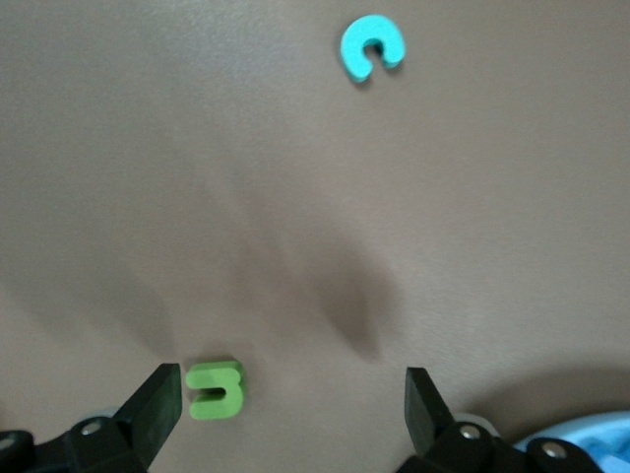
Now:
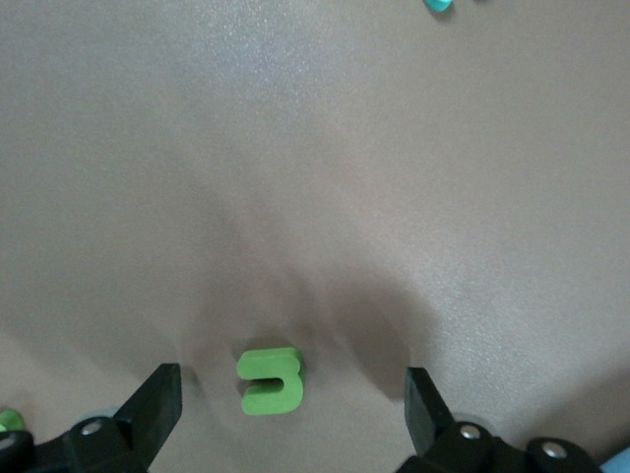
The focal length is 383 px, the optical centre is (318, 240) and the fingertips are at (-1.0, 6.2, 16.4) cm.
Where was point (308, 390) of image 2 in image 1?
[249, 397]
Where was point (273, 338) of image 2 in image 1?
[219, 351]
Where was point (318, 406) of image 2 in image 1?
[257, 411]
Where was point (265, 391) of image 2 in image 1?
[210, 399]
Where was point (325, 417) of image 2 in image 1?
[263, 421]
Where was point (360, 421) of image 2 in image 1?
[295, 424]
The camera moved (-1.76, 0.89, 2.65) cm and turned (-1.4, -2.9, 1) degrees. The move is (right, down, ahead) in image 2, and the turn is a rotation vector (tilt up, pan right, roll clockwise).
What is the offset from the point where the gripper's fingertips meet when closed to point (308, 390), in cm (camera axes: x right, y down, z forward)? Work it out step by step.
Match in image 1: (249, 397)
Lens distortion: small
With the camera's turn undone = (249, 397) rotated by (1.4, 2.9, -1) degrees = (272, 386)
Shift in x = 272 - 308 = -36 px
Pixels from centre = 272 - 318 = -46 px
Depth = (focal length · move right - pixels from centre · move ahead) / shift = (383 · (-1.76) - (-46) · 2.65) / (-36) = (-674.08 - (-121.9)) / (-36) = -552.18 / (-36) = 15.3 cm
Right of the camera = (x - centre x) · depth / focal length = (308 - 318) · 15.3 / 383 = -0.4 cm
Down from the camera = (y - centre y) · depth / focal length = (390 - 240) · 15.3 / 383 = 6.0 cm
From the fingertips = (right, down, depth) - fingertips = (-0.4, 6.0, 15.3) - (-1.0, 6.2, 16.4) = (0.6, -0.2, -1.1) cm
Is that point where the fingertips would close? yes
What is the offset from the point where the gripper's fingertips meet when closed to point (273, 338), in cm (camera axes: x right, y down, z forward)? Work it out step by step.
Match in image 1: (219, 351)
Lens distortion: small
With the camera's turn undone = (219, 351) rotated by (1.4, 2.9, -1) degrees = (242, 341)
Shift in x = 242 - 273 = -31 px
Pixels from centre = 242 - 318 = -76 px
Depth = (focal length · move right - pixels from centre · move ahead) / shift = (383 · (-1.76) - (-76) · 2.65) / (-31) = (-674.08 - (-201.4)) / (-31) = -472.68 / (-31) = 15.2 cm
Right of the camera = (x - centre x) · depth / focal length = (273 - 318) · 15.2 / 383 = -1.8 cm
Down from the camera = (y - centre y) · depth / focal length = (338 - 240) · 15.2 / 383 = 3.9 cm
From the fingertips = (right, down, depth) - fingertips = (-1.8, 3.9, 15.2) - (-1.0, 6.2, 16.4) = (-0.8, -2.3, -1.2) cm
Is that point where the fingertips would close? no
